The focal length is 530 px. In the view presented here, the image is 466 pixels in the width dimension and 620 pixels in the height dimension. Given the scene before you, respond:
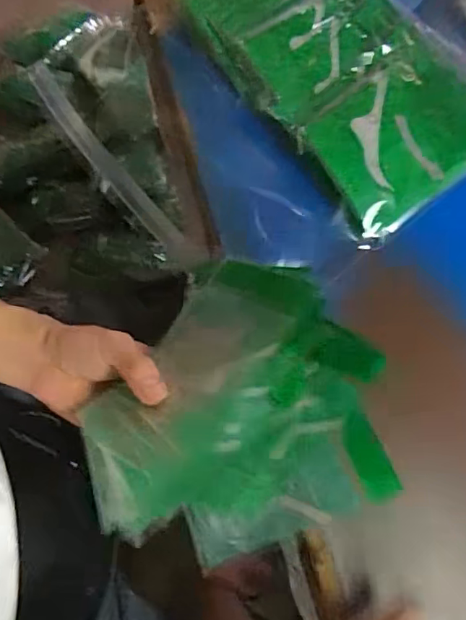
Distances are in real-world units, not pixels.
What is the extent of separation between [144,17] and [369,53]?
19.9cm

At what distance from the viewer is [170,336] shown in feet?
1.302

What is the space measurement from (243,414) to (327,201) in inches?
8.71

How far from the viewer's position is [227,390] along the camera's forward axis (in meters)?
0.326

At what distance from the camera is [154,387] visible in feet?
1.142

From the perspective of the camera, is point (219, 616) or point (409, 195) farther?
point (219, 616)

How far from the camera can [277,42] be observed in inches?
16.97

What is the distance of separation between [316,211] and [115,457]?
26.8cm

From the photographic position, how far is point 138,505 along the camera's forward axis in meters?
0.314

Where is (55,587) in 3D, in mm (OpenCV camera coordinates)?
(-162, 252, 472)

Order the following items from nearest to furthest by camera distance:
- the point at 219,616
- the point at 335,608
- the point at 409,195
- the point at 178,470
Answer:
the point at 178,470 → the point at 335,608 → the point at 409,195 → the point at 219,616

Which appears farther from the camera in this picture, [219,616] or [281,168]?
[219,616]

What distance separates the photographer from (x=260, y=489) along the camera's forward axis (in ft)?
1.098

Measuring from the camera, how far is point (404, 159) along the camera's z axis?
1.410ft

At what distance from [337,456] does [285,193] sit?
0.792 ft

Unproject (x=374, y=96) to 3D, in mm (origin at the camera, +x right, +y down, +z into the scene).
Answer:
(110, -168, 426)

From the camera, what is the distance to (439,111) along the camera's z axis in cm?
44.1

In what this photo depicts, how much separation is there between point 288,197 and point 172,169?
0.121m

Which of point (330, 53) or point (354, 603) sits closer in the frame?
point (354, 603)

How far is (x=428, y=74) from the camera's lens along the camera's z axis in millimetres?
443

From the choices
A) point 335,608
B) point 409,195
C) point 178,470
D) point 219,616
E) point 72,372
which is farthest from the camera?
point 219,616

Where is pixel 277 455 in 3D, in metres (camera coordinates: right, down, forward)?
(0.027, 0.093, 0.342)

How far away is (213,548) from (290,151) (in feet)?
1.024
